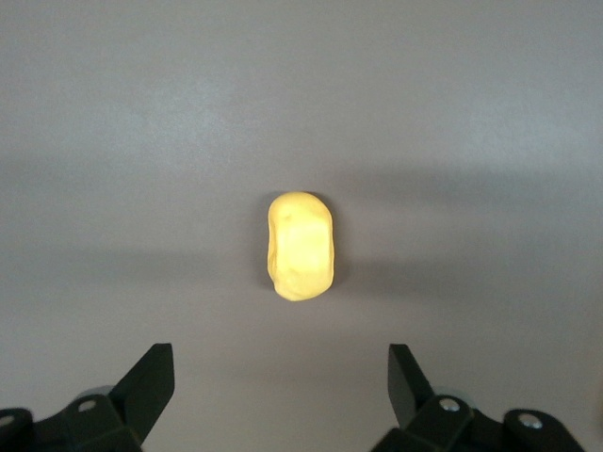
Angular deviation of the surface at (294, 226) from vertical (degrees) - 81°
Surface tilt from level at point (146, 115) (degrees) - 0°
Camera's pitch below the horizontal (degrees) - 79°
